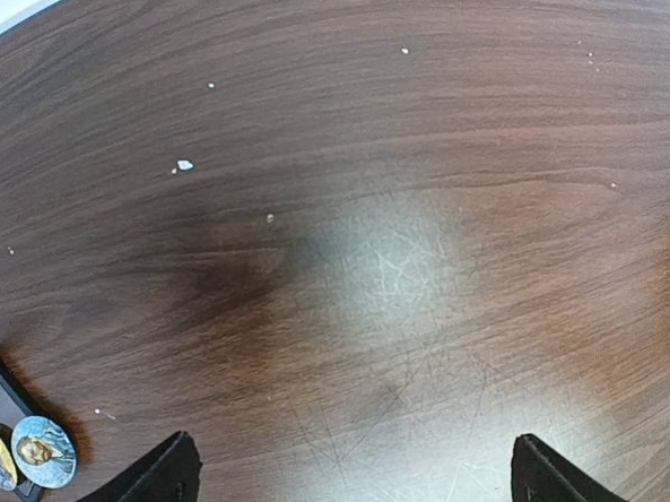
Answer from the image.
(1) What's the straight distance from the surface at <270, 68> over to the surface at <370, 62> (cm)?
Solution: around 5.5 centimeters
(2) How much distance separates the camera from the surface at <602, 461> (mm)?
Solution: around 176 millimeters
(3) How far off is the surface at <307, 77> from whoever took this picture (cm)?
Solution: around 19.3 centimeters
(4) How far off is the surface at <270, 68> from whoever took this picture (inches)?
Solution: around 7.6 inches
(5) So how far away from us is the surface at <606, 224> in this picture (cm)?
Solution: around 19.2 centimeters
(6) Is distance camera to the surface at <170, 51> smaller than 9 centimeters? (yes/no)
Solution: no
